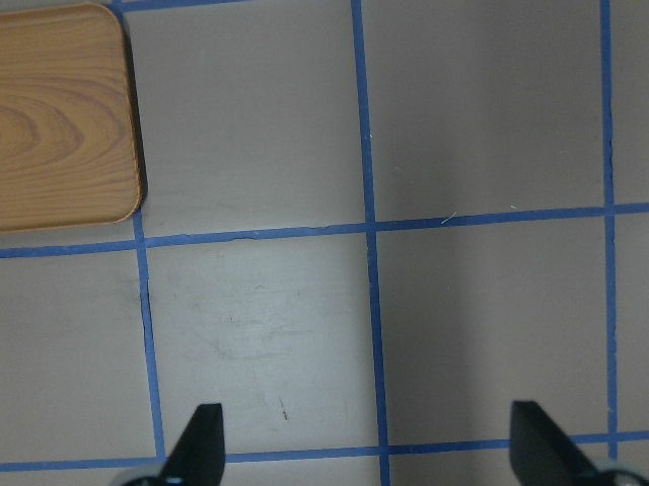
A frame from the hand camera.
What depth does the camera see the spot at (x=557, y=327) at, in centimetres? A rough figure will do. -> 49 cm
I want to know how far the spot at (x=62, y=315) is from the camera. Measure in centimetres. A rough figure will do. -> 50 cm
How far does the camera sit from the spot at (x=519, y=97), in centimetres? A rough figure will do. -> 47 cm
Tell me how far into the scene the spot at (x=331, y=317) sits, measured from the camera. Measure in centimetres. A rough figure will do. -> 49 cm
